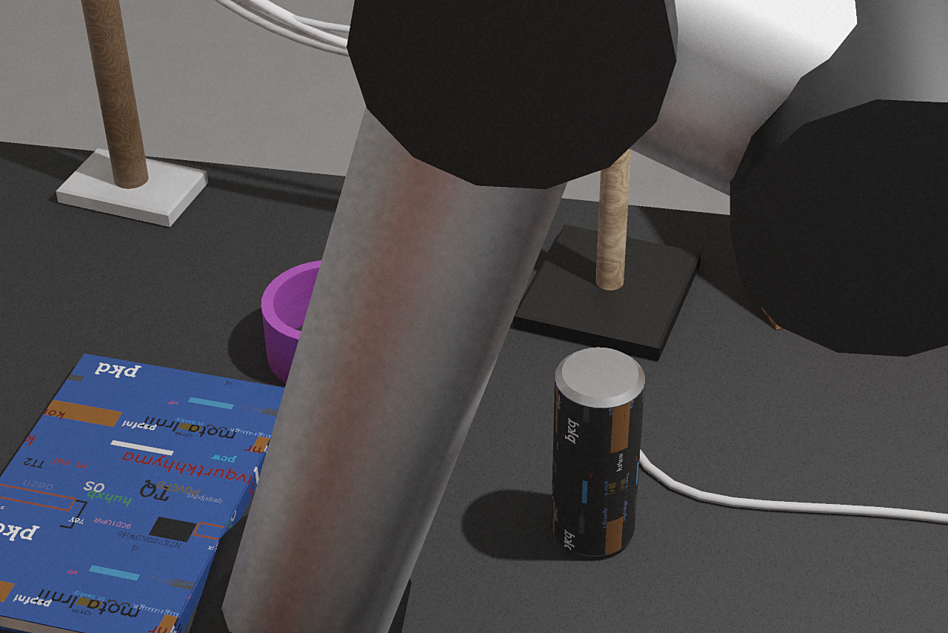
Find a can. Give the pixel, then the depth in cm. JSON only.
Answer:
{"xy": [596, 450], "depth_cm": 96.8}

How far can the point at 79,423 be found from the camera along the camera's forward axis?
1111 millimetres

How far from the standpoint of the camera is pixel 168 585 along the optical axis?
999 millimetres

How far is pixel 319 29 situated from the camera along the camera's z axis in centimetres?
117.4

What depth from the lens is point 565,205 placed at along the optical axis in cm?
132.4

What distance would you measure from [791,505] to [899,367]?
17.1 centimetres

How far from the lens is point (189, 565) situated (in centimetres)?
101.1

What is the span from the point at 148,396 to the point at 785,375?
1.462 ft

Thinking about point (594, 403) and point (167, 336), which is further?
point (167, 336)

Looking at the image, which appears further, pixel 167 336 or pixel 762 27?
pixel 167 336

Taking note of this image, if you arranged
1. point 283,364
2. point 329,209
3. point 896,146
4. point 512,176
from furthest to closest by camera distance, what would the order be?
1. point 329,209
2. point 283,364
3. point 512,176
4. point 896,146

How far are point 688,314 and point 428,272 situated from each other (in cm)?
61.9

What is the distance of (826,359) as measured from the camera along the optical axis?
46.22 inches

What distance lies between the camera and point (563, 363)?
97.1 centimetres

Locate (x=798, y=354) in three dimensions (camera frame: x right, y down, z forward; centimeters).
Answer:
(23.3, 2.7, 117.9)

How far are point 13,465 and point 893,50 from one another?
71.9 centimetres

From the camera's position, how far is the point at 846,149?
0.54 m

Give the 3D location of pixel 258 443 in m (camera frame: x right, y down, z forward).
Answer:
(-0.144, 0.085, 1.094)
